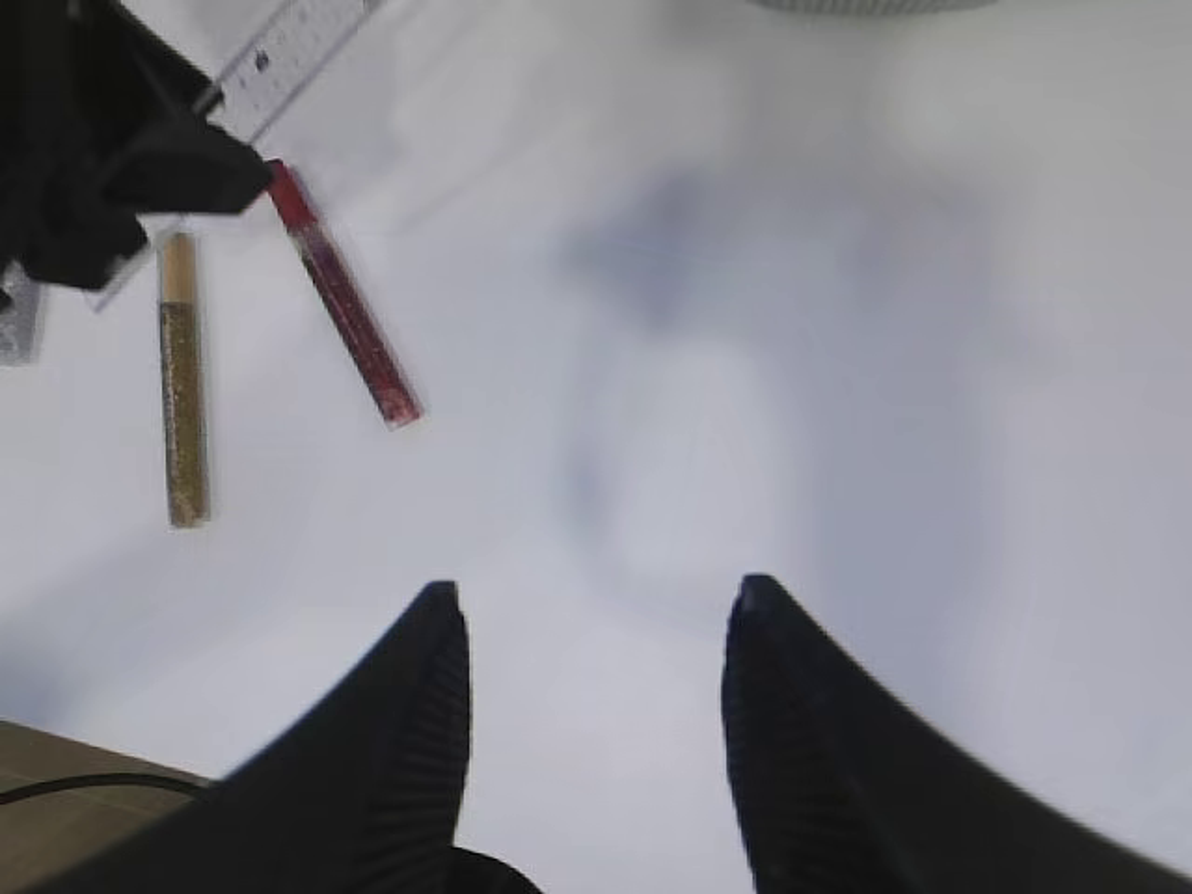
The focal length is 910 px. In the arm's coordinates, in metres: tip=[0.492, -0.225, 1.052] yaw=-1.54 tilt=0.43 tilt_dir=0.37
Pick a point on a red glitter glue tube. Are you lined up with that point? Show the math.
Red glitter glue tube: pixel (362, 336)
Spot straight below the gripper: (673, 460)
Offset right in the image ≈ -0.131 m
Offset up in the image ≈ 0.053 m
Image right, in the arm's axes = (cos(yaw), sin(yaw)) = (cos(-1.54), sin(-1.54)) = (0.031, -1.000)
Image up, in the arm's axes = (-sin(yaw), cos(yaw)) = (1.000, 0.031)
Move = offset right × image right + offset up × image up = -0.131 × (0.031, -1.000) + 0.053 × (1.000, 0.031) = (0.049, 0.133) m
New position = tip + move = (0.492, -0.225) + (0.049, 0.133) = (0.541, -0.092) m
Length of the move = √(0.049² + 0.133²) = 0.142 m
Lined up (within 0.02 m)? 0.142 ≥ 0.02, so no
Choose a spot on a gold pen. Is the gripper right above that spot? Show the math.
Gold pen: pixel (179, 284)
Spot straight below the gripper: (673, 460)
Offset right in the image ≈ -0.216 m
Offset up in the image ≈ 0.077 m
Image right, in the arm's axes = (cos(yaw), sin(yaw)) = (cos(-1.54), sin(-1.54)) = (0.031, -1.000)
Image up, in the arm's axes = (-sin(yaw), cos(yaw)) = (1.000, 0.031)
Move = offset right × image right + offset up × image up = -0.216 × (0.031, -1.000) + 0.077 × (1.000, 0.031) = (0.070, 0.218) m
New position = tip + move = (0.492, -0.225) + (0.070, 0.218) = (0.562, -0.007) m
Length of the move = √(0.070² + 0.218²) = 0.229 m
Lined up (within 0.02 m)? 0.229 ≥ 0.02, so no
